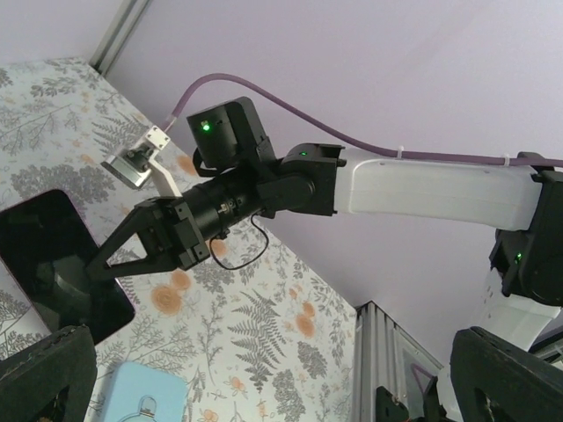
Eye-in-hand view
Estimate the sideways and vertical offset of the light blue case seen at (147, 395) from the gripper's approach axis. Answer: left by 11.8cm and down by 24.1cm
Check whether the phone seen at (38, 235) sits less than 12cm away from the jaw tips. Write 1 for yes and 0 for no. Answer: 0
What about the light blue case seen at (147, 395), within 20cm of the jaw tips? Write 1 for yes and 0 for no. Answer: 0
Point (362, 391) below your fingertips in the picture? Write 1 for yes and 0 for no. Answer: 1
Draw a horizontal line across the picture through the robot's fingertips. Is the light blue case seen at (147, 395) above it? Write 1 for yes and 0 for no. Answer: 0
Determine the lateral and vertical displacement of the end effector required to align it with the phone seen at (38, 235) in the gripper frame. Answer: left by 20.2cm and down by 8.6cm
